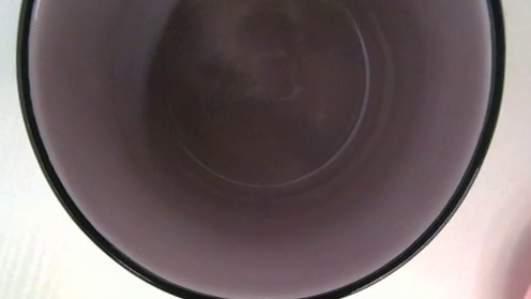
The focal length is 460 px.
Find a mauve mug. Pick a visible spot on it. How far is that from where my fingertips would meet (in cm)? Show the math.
Where the fingertips would meet: pixel (265, 272), depth ≈ 14.9 cm
Mauve mug: pixel (259, 92), depth ≈ 13.8 cm
Ahead = object depth − fingertip depth = 13.8 − 14.9 = -1.1 cm
Right of the fingertips ≈ -0.2 cm
Down from the fingertips ≈ -5.5 cm
Total distance = √(ahead² + right² + down²) = √((-1.1)² + (-0.2)² + (-5.5)²) = 5.6 cm
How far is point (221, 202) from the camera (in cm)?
13.2
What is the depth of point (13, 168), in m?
0.214
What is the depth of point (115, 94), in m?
0.110
